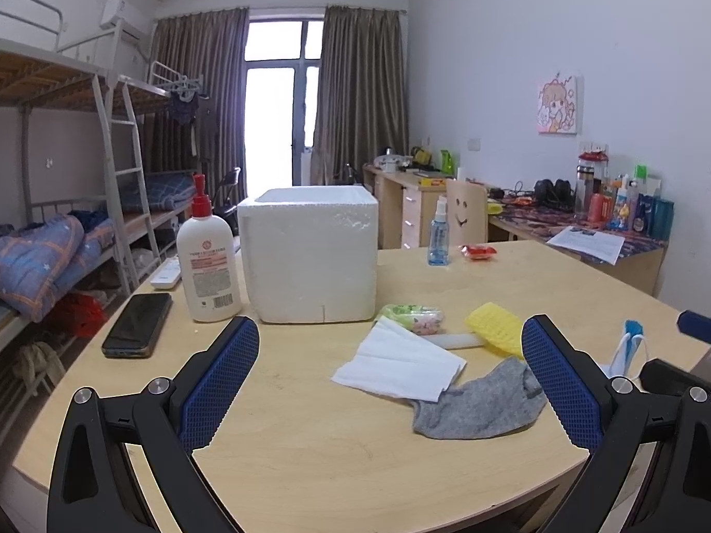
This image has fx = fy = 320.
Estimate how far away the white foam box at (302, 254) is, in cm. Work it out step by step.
Actual span: about 16.8 cm
Edge pixels: (242, 256), (377, 252)
Span in pixels = sqrt((377 - 242)^2 + (256 - 252)^2) = 135 px
Distance from the camera = focal length * actual span / span in pixels = 320 * 16.8 / 135 = 39.8 cm
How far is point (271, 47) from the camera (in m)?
3.32
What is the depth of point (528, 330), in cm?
10.0
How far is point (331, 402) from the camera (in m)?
0.27
